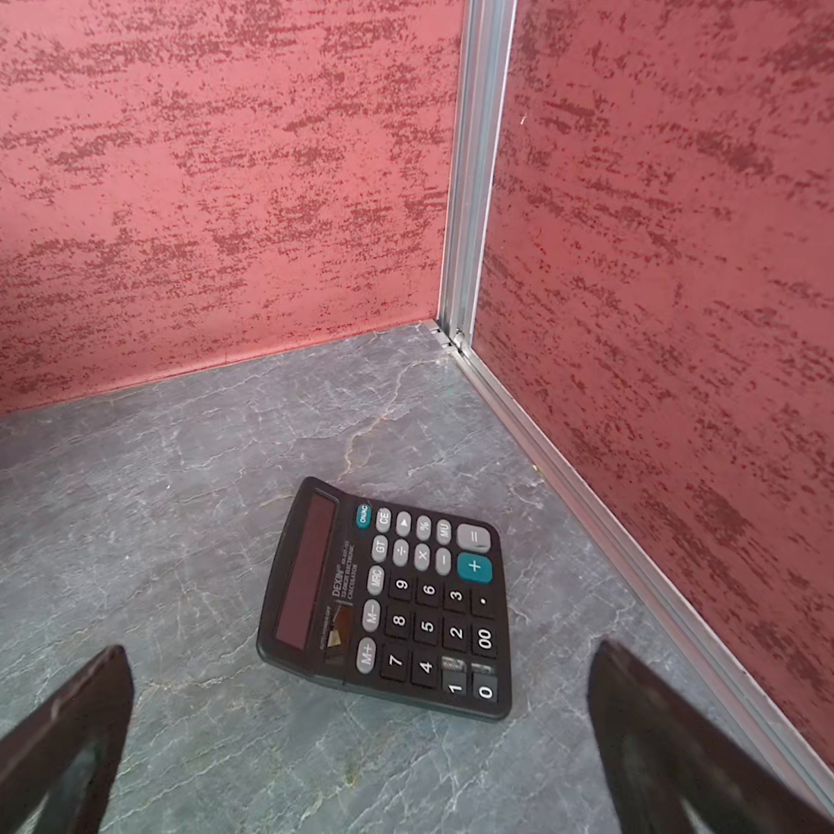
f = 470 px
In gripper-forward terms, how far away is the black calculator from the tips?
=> 137 mm
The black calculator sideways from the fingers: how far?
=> right: 22 mm
